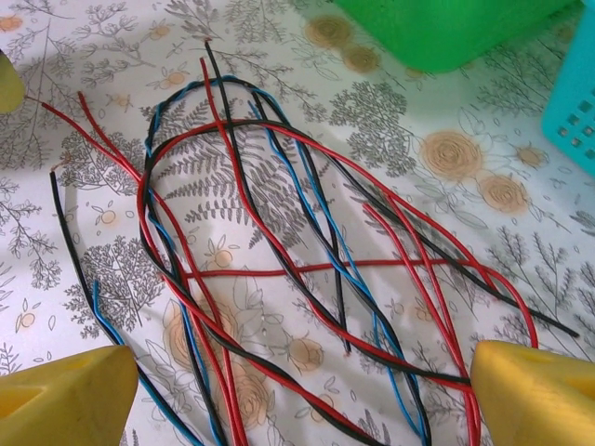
Q: is the green basket seen at (432,34) down or up from the blue basket seen at (569,116) in the frame
Format: JSON
A: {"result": "up"}
Q: If the gripper moves 240mm straight forward, do its fingertips overshoot the position level with the blue basket seen at (569,116)? Format: JSON
A: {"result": true}
Q: Horizontally in the image, which side of the blue basket seen at (569,116) is the gripper on? Format: JSON
A: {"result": "left"}
Q: From the viewpoint of the camera, is the green basket seen at (432,34) to the right or left of the blue basket seen at (569,116)? Format: JSON
A: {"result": "left"}
Q: gripper goes 340mm forward, fingertips past the green basket seen at (432,34)? Format: JSON
A: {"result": true}
